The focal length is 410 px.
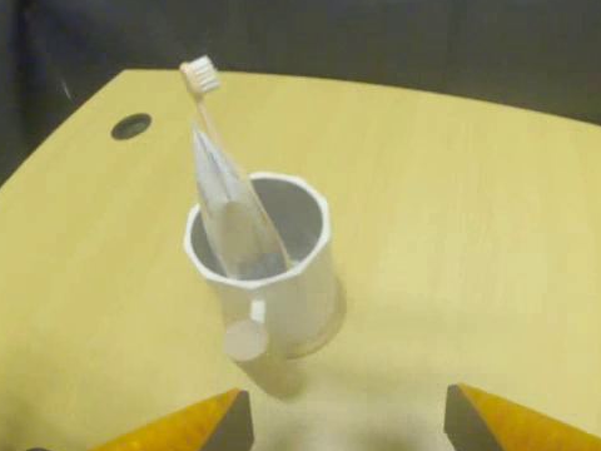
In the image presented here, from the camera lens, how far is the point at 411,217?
0.329 metres

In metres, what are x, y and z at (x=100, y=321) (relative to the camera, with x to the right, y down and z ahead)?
(-0.160, 0.086, 0.284)

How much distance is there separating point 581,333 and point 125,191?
16.93 inches

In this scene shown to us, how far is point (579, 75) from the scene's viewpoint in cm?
39.1

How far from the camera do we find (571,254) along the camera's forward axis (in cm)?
28.1

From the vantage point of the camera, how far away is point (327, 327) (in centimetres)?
25.7

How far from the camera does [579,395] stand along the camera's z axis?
0.662 ft

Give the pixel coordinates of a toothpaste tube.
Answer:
(228,204)

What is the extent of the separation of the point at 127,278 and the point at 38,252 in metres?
0.123

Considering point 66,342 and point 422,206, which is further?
point 422,206

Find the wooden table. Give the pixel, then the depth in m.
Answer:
[574, 252], 0.282 m

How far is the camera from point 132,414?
0.232 meters

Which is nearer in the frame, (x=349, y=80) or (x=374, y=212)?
(x=374, y=212)

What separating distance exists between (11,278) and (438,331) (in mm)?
385

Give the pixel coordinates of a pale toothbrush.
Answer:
[198,80]

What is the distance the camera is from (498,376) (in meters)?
0.226

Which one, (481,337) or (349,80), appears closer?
(481,337)

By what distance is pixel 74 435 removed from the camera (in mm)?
219

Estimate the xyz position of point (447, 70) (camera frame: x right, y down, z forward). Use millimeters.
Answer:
(191, -233, 473)

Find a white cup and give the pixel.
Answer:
[286, 286]

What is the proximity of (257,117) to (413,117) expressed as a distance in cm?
18.1
